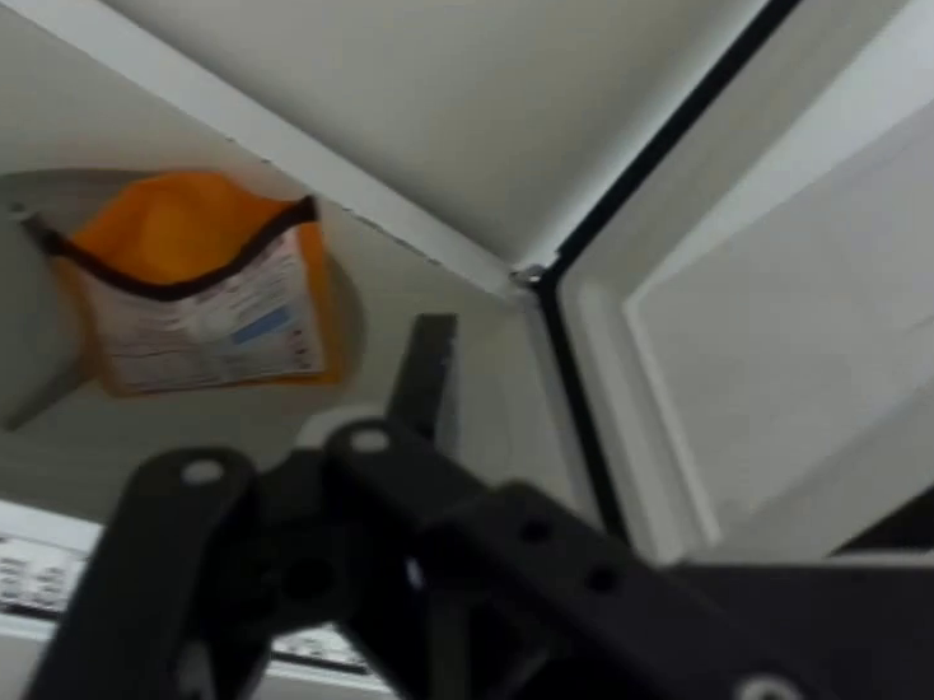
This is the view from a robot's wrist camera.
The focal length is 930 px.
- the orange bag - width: 0.135 m
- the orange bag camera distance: 0.501 m
